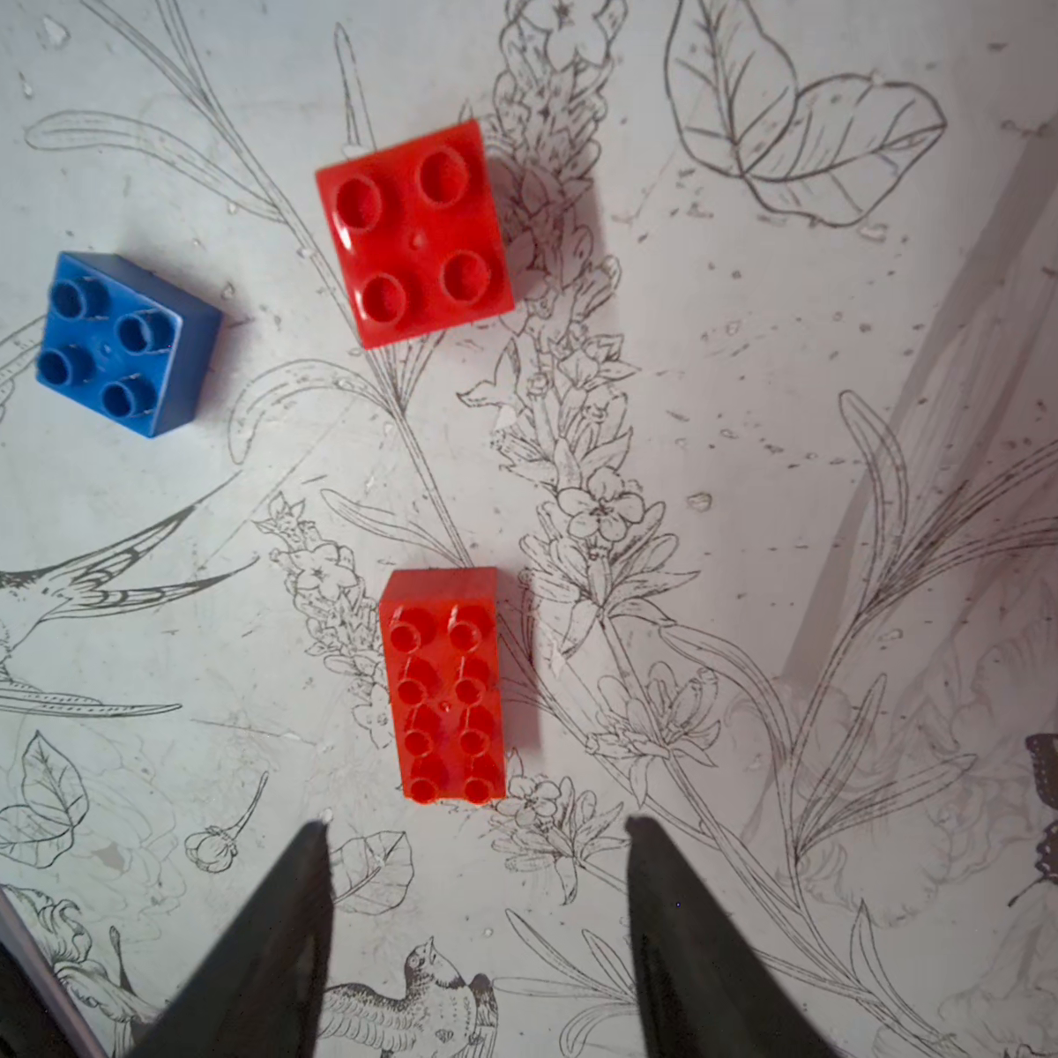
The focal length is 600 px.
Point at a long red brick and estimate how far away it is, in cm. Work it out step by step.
Location: (445, 685)
Endpoints: (436, 569), (448, 801)
Size in the image = √((448 − 436)² + (801 − 569)²) = 232 px
Actual size ≈ 6.7 cm
Depth = focal length × actual size ÷ size in the image = 600 × 6.7 ÷ 232 = 17.3 cm
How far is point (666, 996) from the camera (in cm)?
8.0
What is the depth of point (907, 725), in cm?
18.3
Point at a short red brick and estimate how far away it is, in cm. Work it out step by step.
Location: (414, 235)
Endpoints: (339, 259), (497, 215)
Size in the image = √((497 − 339)² + (259 − 215)²) = 164 px
Actual size ≈ 3.1 cm
Depth = focal length × actual size ÷ size in the image = 600 × 3.1 ÷ 164 = 11.3 cm
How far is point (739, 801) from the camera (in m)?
0.20
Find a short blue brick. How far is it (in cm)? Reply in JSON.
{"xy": [123, 346], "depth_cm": 13.9}
